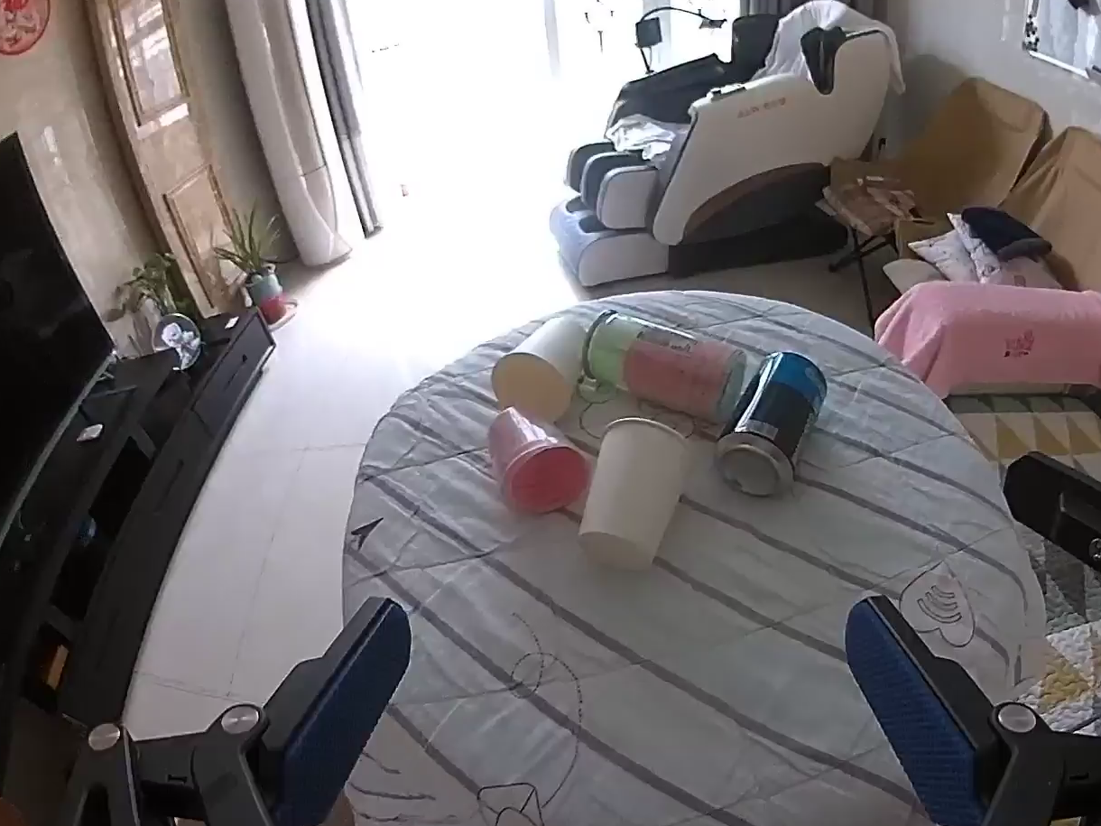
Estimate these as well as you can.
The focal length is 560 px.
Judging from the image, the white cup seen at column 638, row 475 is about 4.0 inches long.
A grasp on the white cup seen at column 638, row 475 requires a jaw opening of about 2.3 inches.
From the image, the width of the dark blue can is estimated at 2.2 inches.
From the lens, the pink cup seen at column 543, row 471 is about 15.5 inches away.
